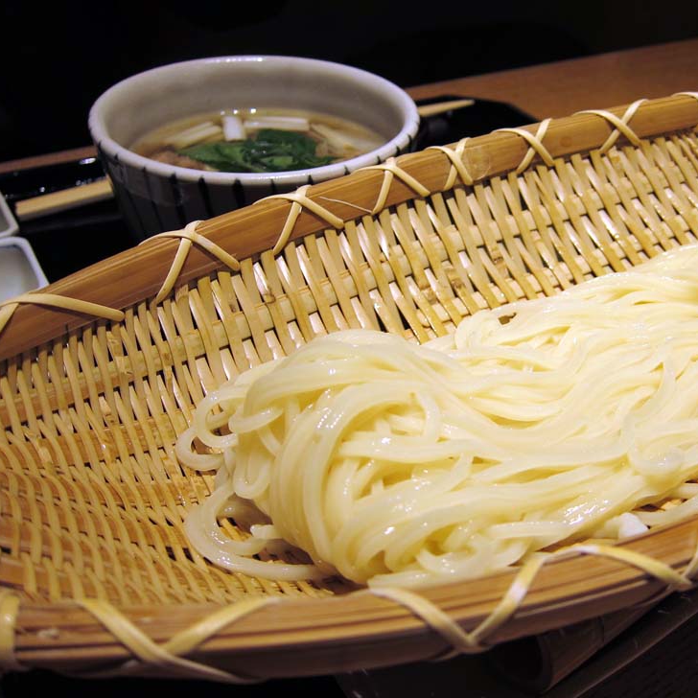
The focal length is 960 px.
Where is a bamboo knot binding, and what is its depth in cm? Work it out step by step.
Pixel: (185, 251)
Opposite edges: (152, 297), (212, 241)
Size in pixels = √((212 − 152)² + (297 − 241)²) = 82 px
True size ≈ 2.6 cm
Depth = focal length × true size ÷ size in pixels = 960 × 2.6 ÷ 82 = 30.4 cm
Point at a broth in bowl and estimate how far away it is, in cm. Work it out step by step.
Pixel: (257, 140)
Opposite edges: (129, 147), (383, 136)
Size in pixels = √((383 − 129)² + (147 − 136)²) = 254 px
True size ≈ 10.5 cm
Depth = focal length × true size ÷ size in pixels = 960 × 10.5 ÷ 254 = 39.7 cm
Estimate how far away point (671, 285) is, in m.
0.36
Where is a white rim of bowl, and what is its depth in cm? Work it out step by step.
Pixel: (256, 177)
Opposite edges: (91, 133), (418, 125)
Size in pixels = √((418 − 91)² + (133 − 125)²) = 327 px
True size ≈ 11.7 cm
Depth = focal length × true size ÷ size in pixels = 960 × 11.7 ÷ 327 = 34.3 cm
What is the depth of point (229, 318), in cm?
32.1
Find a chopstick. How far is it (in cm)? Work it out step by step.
Pixel: (104, 186)
Opposite edges: (17, 213), (473, 104)
Size in pixels = √((473 − 17)² + (213 − 104)²) = 469 px
True size ≈ 20.0 cm
Depth = focal length × true size ÷ size in pixels = 960 × 20.0 ÷ 469 = 40.9 cm
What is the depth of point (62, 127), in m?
0.57
